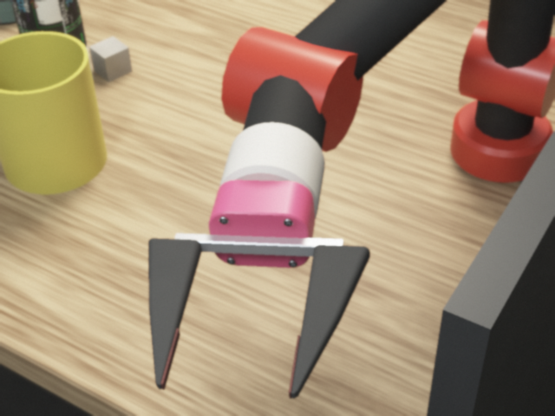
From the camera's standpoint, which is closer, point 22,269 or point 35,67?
point 22,269

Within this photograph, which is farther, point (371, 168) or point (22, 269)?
point (371, 168)

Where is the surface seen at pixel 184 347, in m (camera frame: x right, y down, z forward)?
(-0.067, 0.099, 0.645)

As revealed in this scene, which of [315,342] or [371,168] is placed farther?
[371,168]

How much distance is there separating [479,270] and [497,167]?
0.398 meters

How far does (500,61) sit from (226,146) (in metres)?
0.252

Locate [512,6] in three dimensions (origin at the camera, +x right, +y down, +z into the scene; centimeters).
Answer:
(17.3, -14.8, 66.4)

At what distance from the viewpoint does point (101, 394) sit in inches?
24.25

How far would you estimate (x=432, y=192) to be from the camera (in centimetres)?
76.1

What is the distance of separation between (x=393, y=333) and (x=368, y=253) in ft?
0.667

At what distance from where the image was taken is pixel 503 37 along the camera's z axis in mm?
689

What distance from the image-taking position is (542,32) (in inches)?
26.82

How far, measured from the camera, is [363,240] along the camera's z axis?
0.721m

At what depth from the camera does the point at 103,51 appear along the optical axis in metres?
0.882

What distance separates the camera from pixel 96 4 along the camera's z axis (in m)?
1.005

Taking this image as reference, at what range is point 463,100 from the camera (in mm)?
856

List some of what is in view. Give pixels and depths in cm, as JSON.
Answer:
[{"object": "mug", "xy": [51, 119], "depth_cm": 72.1}]

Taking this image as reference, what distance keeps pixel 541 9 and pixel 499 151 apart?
0.130m
